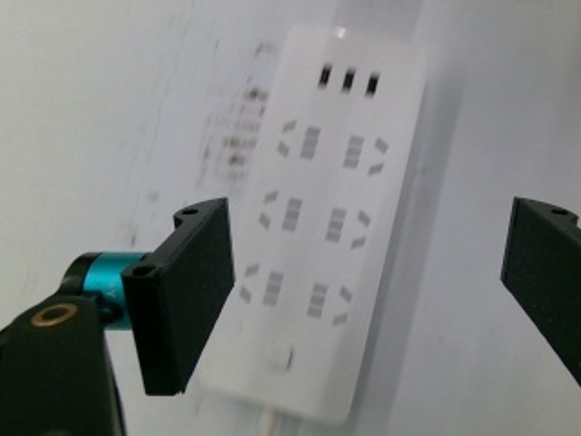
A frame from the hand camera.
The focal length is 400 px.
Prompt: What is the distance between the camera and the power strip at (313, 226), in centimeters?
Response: Approximately 21.9 cm

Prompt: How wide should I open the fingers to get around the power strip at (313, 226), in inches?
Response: Approximately 3.3 in

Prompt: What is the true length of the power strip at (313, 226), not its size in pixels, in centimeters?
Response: Approximately 21.3 cm

